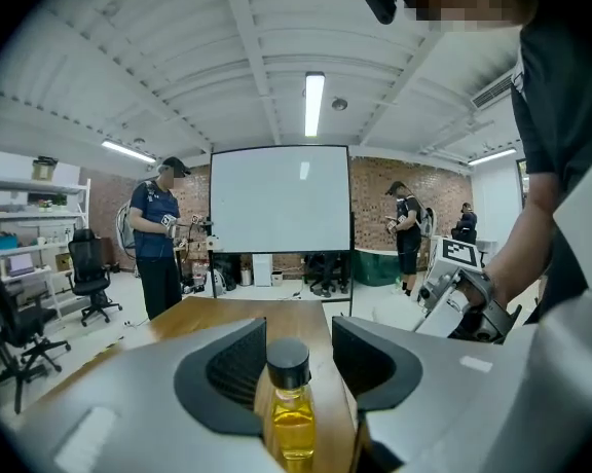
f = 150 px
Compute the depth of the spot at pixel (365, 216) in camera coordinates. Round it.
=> approx. 3.0m
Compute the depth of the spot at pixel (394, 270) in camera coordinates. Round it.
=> approx. 2.4m
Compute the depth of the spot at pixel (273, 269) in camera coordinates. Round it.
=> approx. 3.0m
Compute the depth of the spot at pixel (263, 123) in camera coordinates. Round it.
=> approx. 2.5m
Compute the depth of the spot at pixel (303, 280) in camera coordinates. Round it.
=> approx. 2.9m
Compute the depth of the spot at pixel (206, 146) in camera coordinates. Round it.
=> approx. 2.8m
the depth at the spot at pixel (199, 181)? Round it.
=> approx. 3.0m
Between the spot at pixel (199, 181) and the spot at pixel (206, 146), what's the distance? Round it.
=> approx. 0.8m
